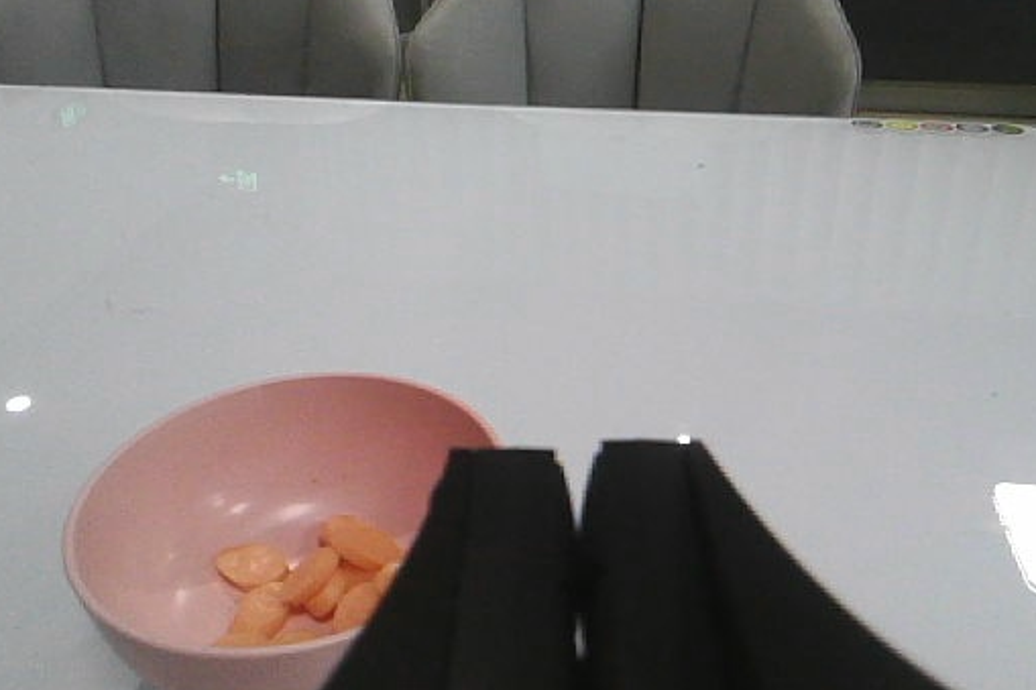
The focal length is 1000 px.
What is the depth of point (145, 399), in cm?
46.8
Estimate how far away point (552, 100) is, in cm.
115.6
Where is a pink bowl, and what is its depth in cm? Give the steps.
Pixel: (267, 458)
Edge pixels: (140, 674), (354, 374)
Size in the image = sqrt((354 - 140)**2 + (674 - 374)**2) = 369 px
Physical size ~ 12.7 cm
Depth = focal length * physical size / size in the image = 1000 * 12.7 / 369 = 34.4 cm
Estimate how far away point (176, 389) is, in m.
0.477
